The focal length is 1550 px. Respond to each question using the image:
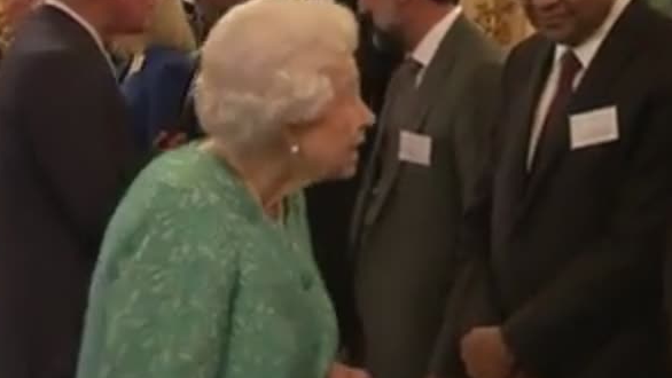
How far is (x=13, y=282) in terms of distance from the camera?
308 centimetres

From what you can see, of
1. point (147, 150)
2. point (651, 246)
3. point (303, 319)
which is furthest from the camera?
point (147, 150)

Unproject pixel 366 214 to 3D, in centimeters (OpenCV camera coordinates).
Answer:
(6, 5, 310)

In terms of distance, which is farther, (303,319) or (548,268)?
(548,268)

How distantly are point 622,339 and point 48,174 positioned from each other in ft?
3.79

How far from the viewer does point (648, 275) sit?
2571 millimetres

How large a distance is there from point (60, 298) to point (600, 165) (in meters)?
1.12

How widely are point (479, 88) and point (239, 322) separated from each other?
113cm

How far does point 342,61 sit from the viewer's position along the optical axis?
2.09m

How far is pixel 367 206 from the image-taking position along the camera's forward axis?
10.2 feet

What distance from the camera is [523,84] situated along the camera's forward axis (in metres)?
2.81

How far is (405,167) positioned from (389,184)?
0.05m

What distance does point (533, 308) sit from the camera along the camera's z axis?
8.51 ft

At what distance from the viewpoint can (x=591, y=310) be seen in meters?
2.56

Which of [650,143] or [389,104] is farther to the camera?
[389,104]

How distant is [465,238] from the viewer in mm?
2904

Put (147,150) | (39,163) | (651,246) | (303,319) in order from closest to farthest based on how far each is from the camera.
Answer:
1. (303,319)
2. (651,246)
3. (39,163)
4. (147,150)

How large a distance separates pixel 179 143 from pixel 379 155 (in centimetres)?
72

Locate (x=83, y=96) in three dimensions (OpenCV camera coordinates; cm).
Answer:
(-48, -18, 303)

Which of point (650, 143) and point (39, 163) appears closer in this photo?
point (650, 143)

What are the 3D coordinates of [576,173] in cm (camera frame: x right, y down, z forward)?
(41, -3, 261)

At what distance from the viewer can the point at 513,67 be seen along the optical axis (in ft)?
9.42

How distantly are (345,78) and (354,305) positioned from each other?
1.17 m
